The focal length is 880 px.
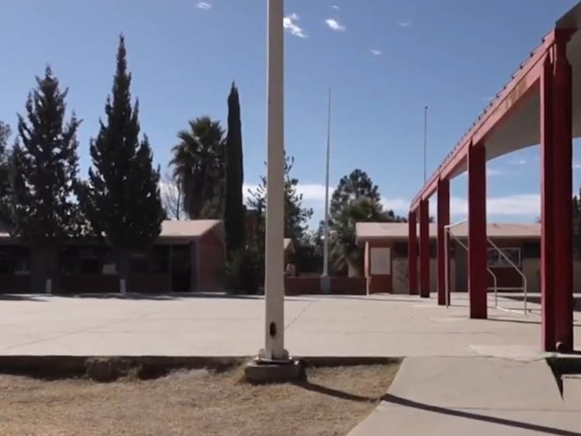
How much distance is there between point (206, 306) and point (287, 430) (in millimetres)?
18770

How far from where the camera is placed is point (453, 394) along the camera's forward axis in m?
9.31

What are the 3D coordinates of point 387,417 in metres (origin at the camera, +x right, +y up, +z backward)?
(0.92, -1.87, -8.30)

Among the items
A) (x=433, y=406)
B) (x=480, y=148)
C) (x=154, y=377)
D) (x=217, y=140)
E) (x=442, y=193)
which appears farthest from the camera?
(x=217, y=140)

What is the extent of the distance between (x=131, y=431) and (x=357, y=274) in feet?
157

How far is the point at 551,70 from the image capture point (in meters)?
12.3

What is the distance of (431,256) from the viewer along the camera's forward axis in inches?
1777

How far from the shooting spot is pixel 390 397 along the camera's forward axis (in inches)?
359

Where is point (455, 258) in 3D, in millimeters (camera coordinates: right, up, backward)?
(8311, -2055, -44528)

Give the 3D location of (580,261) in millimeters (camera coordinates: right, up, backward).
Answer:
(15133, -2246, -46203)

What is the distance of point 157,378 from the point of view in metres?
11.0

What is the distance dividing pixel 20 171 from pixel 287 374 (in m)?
37.3

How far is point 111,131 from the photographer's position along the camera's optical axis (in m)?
43.7

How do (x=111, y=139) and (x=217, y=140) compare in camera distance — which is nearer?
(x=111, y=139)

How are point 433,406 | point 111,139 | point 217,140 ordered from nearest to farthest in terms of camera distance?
point 433,406 → point 111,139 → point 217,140

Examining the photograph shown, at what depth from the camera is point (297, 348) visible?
12.6m

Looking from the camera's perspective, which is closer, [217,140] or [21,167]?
[21,167]

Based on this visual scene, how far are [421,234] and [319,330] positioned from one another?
1613 cm

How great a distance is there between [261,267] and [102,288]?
10.00 metres

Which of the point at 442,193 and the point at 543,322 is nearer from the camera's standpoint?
the point at 543,322

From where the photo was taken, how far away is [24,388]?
10.5 m

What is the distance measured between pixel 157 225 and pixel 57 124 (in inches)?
309

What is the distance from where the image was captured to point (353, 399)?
9344 millimetres
